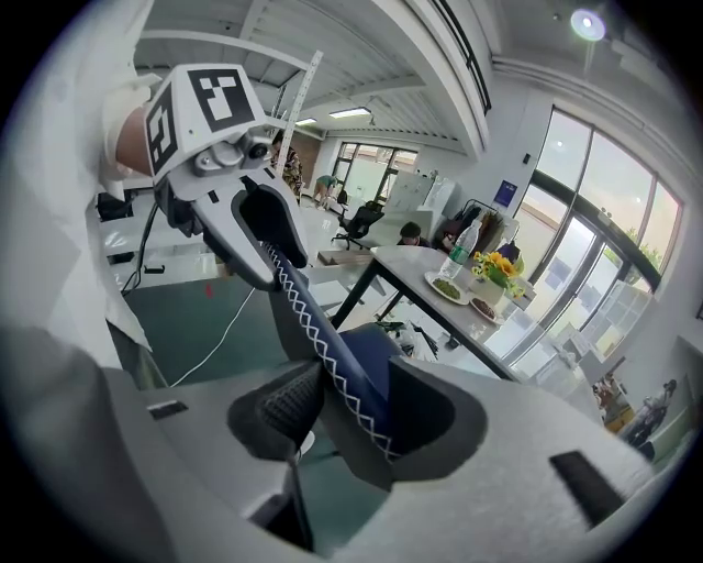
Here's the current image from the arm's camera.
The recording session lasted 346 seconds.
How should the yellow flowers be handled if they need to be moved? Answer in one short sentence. Hold them by their container and avoid squeezing the petals.
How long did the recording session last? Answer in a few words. 346 seconds
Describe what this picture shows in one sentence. Two grippers hold a dark blue item with white zigzag stitching in a bright room with large windows, where a table holds a bottle, plates and flowers.
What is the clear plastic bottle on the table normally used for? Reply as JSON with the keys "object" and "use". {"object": "plastic bottle", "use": "holding drinks such as water"}
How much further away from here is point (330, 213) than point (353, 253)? Approx. 2.14 meters.
